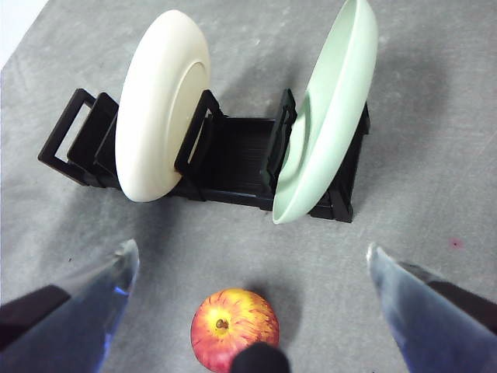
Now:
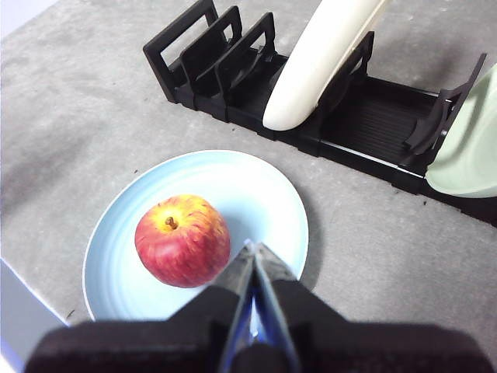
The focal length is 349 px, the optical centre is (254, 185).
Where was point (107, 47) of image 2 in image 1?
[23, 148]
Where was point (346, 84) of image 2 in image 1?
[209, 131]
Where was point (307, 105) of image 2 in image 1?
[159, 182]
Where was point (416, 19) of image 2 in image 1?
[262, 42]
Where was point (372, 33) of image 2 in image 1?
[207, 90]
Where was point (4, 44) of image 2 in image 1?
out of view
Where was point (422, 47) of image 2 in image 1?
[270, 69]
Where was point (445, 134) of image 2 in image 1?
[284, 157]
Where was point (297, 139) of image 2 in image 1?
[183, 193]
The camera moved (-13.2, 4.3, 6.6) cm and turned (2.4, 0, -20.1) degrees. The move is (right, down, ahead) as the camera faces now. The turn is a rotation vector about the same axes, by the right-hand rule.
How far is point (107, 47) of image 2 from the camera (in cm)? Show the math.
Same point in image 1: (23, 148)
Lens distortion: small
Corrected for the turn = (23, 148) rotated by (-2.4, 0, 20.1) degrees = (49, 86)
Disparity in x = 49 − 107 = -58 px
Pixels from centre = 49 − 254 = -205 px
Depth = (focal length × move right − pixels from centre × move ahead) ÷ disparity = (349 × (-13.2) − (-205) × 6.6) ÷ (-58) = (-4606.8 − (-1353)) ÷ (-58) = -3253.8 ÷ (-58) = 56.1 cm
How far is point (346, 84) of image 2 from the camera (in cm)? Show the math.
Same point in image 1: (209, 131)
Lens distortion: small
Corrected for the turn = (209, 131) rotated by (-2.4, 0, 20.1) degrees = (228, 134)
Disparity in x = 228 − 346 = -118 px
Pixels from centre = 228 − 254 = -26 px
Depth = (focal length × move right − pixels from centre × move ahead) ÷ disparity = (349 × (-13.2) − (-26) × 6.6) ÷ (-118) = (-4606.8 − (-171.6)) ÷ (-118) = -4435.2 ÷ (-118) = 37.6 cm
